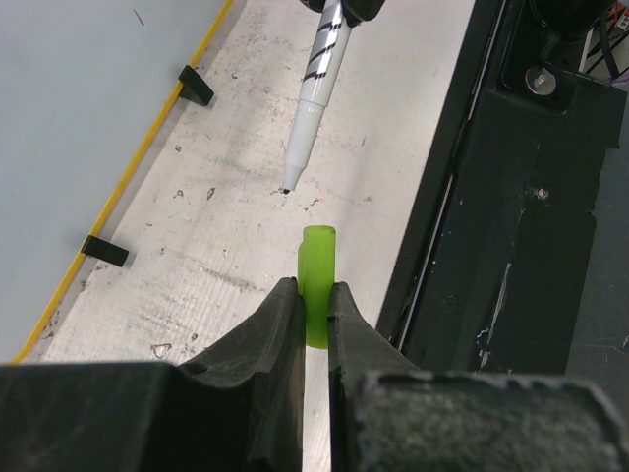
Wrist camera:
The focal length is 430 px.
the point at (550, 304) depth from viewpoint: 34.8 cm
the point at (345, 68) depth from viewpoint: 36.9 cm
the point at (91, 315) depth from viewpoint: 31.0 cm
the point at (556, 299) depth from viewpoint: 34.9 cm
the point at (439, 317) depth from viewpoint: 33.6 cm
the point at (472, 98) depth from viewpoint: 38.1 cm
